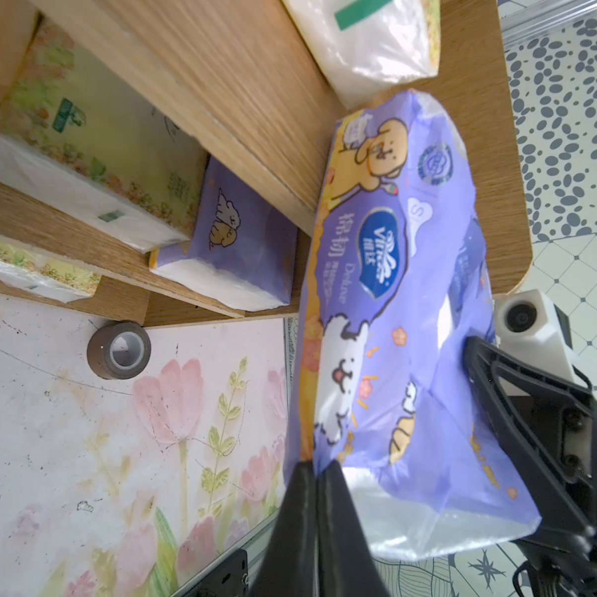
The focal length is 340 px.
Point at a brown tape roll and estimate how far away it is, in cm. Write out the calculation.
Pixel: (118, 349)
Endpoints: (116, 323), (121, 379)
Span in the image = sqrt((121 - 116)**2 + (379 - 323)**2) = 56 px
Actual span ~ 5.6 cm
Distance = focal length * actual span / span in the image = 340 * 5.6 / 56 = 34.0 cm
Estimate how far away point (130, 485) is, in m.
0.375
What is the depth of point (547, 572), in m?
0.173
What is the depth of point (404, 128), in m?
0.112
